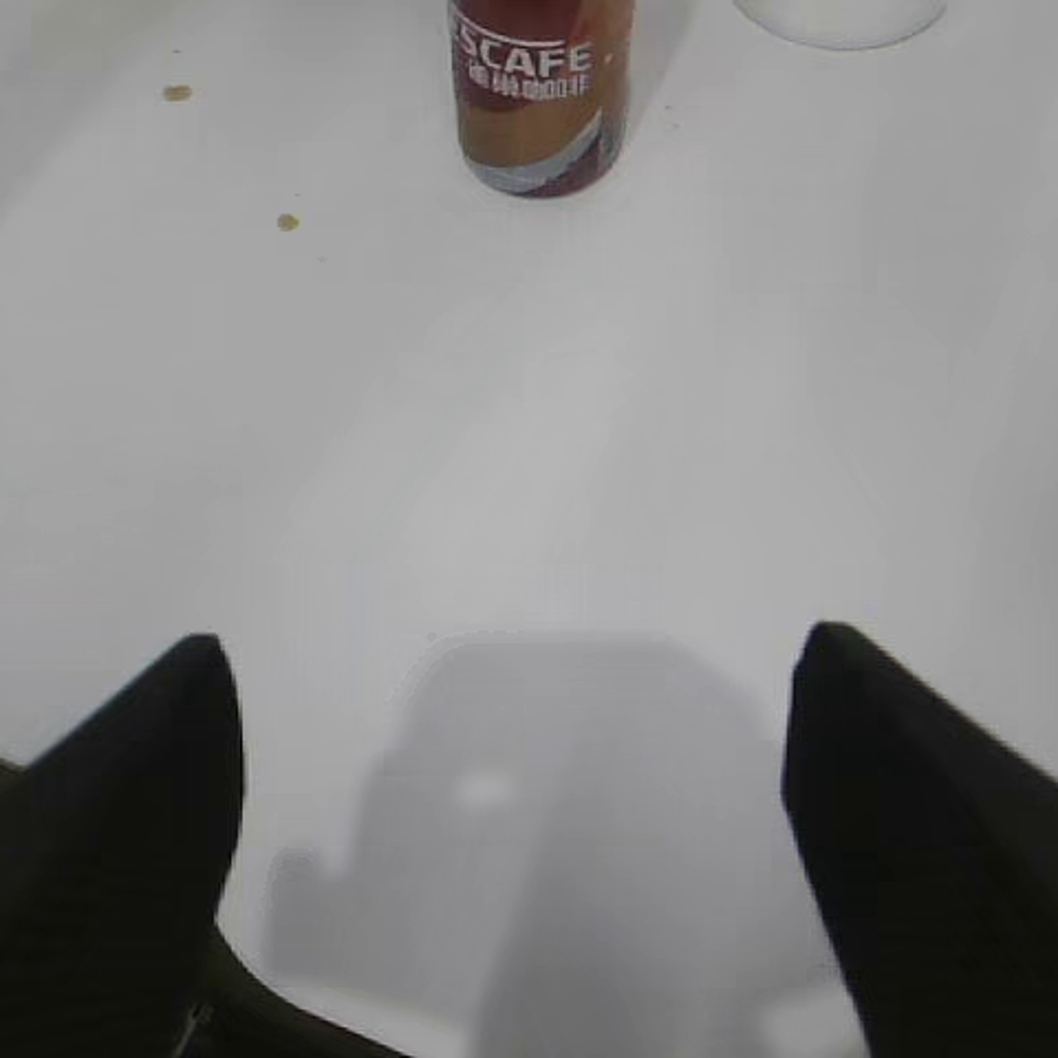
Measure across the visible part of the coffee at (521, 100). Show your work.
Real size ≈ 6.4 cm
Endpoints: (455, 100), (629, 100)
Size in the image = 629 − 455 = 174 px
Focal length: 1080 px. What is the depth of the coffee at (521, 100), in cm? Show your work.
Depth = focal length × real size / size in the image = 1080 × 6.4 / 174 = 39.7 cm
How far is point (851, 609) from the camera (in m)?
0.322
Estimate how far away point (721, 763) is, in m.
0.297
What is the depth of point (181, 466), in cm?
34.1
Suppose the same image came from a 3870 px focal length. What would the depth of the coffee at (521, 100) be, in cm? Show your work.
Depth = focal length × real size / size in the image = 3870 × 6.4 / 174 = 142.3 cm
